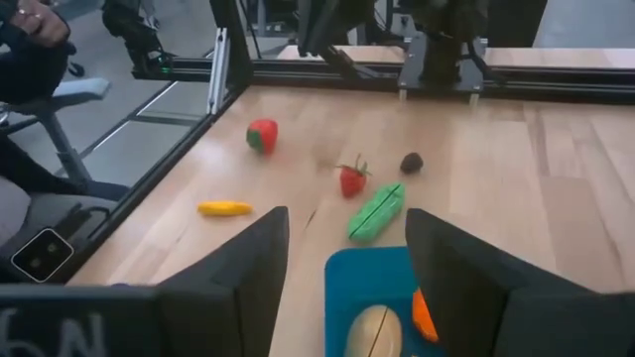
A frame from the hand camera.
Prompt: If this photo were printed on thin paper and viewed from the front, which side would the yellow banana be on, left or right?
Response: left

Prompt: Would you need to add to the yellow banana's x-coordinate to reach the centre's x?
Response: yes

